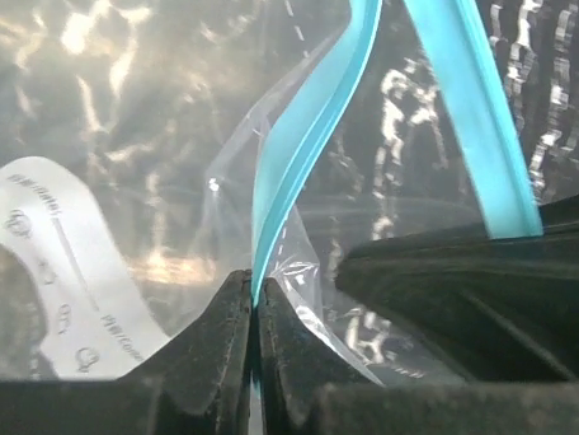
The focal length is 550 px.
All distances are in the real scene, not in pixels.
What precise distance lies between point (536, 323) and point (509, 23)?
36.1 cm

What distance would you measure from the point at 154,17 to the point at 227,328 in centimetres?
23.6

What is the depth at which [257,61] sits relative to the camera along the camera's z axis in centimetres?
33.0

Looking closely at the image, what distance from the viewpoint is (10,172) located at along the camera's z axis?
0.865ft

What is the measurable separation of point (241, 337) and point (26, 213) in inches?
8.32

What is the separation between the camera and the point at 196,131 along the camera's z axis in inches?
12.39

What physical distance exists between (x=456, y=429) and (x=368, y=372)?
0.410 meters

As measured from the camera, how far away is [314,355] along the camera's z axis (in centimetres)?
8.9

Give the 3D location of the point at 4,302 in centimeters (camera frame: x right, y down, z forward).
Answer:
(-14.5, 4.3, 27.1)

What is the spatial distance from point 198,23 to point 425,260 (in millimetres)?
209

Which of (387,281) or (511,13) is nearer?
(387,281)

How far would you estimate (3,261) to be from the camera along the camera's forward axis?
0.268 meters

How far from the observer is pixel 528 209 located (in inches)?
5.97

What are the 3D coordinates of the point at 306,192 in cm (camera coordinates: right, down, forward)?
(1.1, -1.6, 36.4)

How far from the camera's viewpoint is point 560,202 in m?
0.165

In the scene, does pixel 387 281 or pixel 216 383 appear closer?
pixel 216 383

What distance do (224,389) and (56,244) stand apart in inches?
9.29

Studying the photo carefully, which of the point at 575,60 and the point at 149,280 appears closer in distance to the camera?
the point at 149,280

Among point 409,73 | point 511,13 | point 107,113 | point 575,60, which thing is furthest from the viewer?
point 575,60

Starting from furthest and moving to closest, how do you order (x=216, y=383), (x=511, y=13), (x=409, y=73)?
1. (x=511, y=13)
2. (x=409, y=73)
3. (x=216, y=383)

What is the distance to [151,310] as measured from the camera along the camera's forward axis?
0.317m

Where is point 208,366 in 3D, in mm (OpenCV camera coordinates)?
(-12, 23, 83)

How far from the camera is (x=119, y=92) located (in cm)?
28.7
